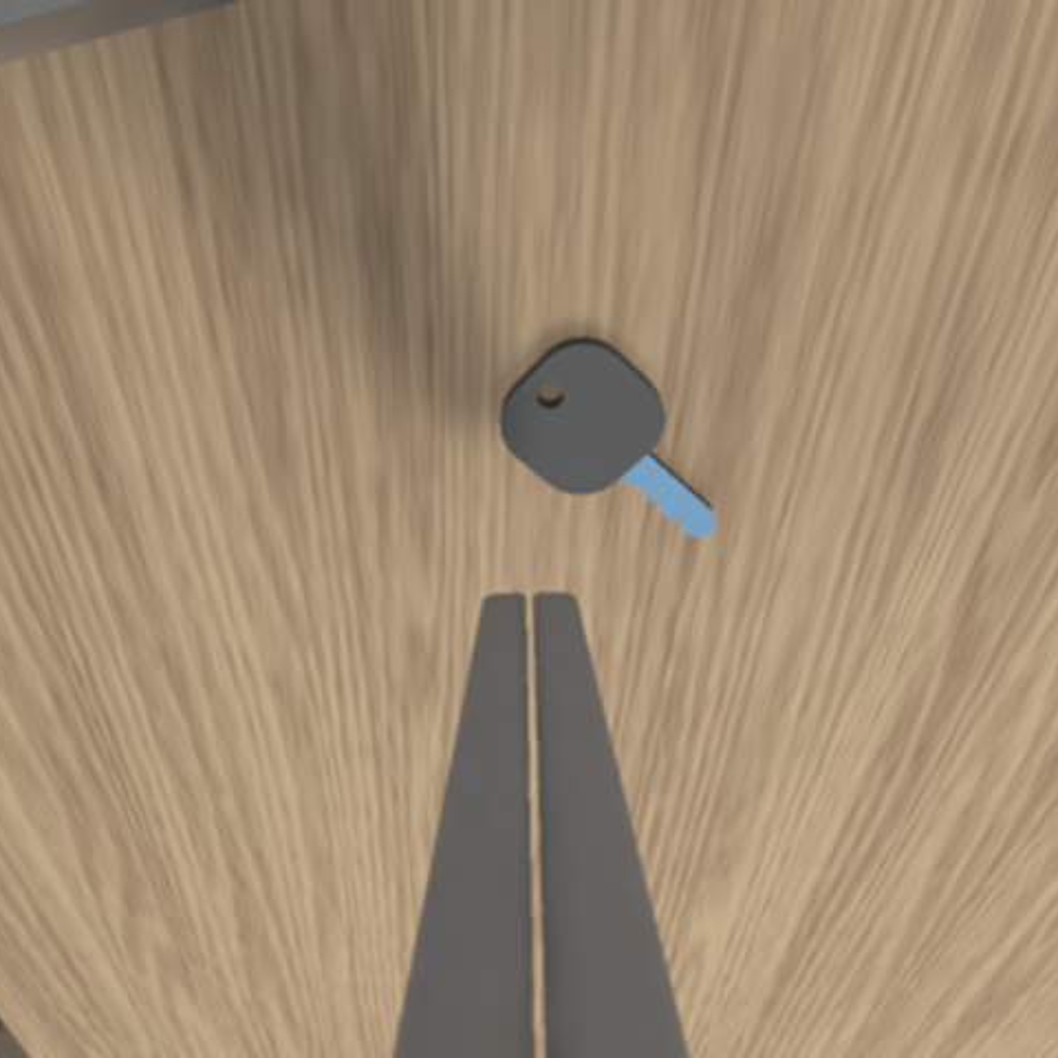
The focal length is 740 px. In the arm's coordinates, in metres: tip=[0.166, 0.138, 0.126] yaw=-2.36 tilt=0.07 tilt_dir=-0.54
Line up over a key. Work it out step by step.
Key: at (596, 428)
Going straight down, the gripper lands at: (530, 498)
Offset right in the image ≈ 0.011 m
Offset up in the image ≈ 0.015 m
Image right, in the arm's axes = (cos(yaw), sin(yaw)) = (cos(-2.36), sin(-2.36)) = (-0.710, -0.704)
Image up, in the arm's axes = (-sin(yaw), cos(yaw)) = (0.704, -0.710)
Move = offset right × image right + offset up × image up = 0.011 × (-0.710, -0.704) + 0.015 × (0.704, -0.710) = (0.003, -0.018) m
New position = tip + move = (0.166, 0.138) + (0.003, -0.018) = (0.169, 0.120) m
Distance to move = √(0.003² + (-0.018)²) = 0.018 m
Lined up to begin with (within 0.02 m)? 0.018 < 0.02, so yes
